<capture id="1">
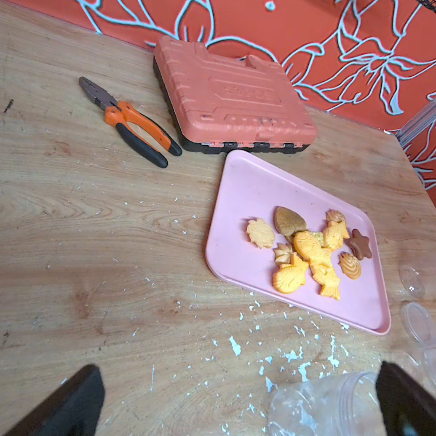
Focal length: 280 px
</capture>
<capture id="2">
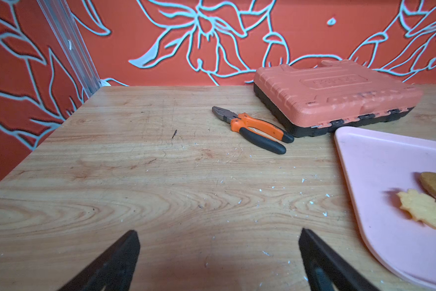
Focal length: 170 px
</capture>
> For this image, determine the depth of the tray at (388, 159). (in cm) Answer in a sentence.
The z-distance from the camera to the tray at (388, 159) is 25.9 centimeters.
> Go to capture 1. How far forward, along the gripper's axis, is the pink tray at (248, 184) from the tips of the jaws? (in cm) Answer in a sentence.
The remaining forward travel before the fingers are even with the pink tray at (248, 184) is 36.5 centimeters.
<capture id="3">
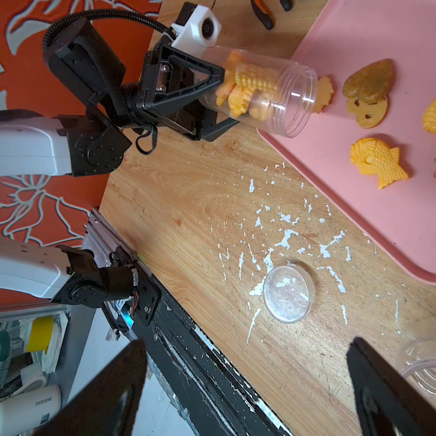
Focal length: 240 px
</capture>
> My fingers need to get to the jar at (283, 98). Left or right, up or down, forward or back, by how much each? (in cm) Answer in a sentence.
In the tool frame, the jar at (283, 98) is offset from the fingertips by 3.2 centimeters to the right, 7.5 centimeters up and 19.2 centimeters forward.
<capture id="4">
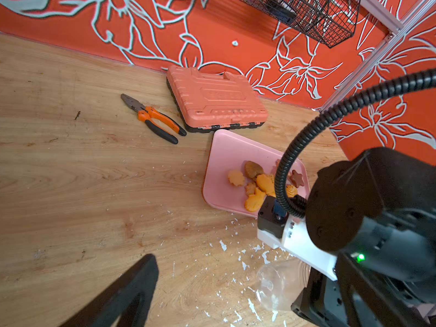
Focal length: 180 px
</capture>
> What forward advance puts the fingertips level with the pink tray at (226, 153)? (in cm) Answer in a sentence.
Measured along the approach axis, the fingertips are short of the pink tray at (226, 153) by 37.6 centimeters.
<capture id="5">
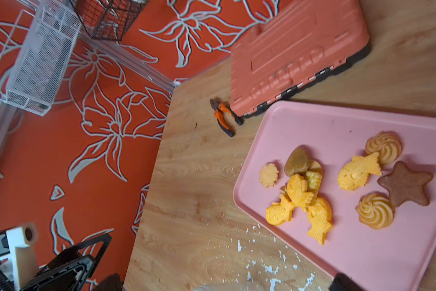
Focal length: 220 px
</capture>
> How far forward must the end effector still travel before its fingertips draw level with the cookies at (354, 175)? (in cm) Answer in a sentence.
The forward distance from the fingertips along the tool axis to the cookies at (354, 175) is 19.5 centimeters.
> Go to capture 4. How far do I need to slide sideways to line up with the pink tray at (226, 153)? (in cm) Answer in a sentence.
The arm's lateral step to align the jaws with the pink tray at (226, 153) is 4.9 centimeters to the left.
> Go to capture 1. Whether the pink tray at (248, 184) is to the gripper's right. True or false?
true
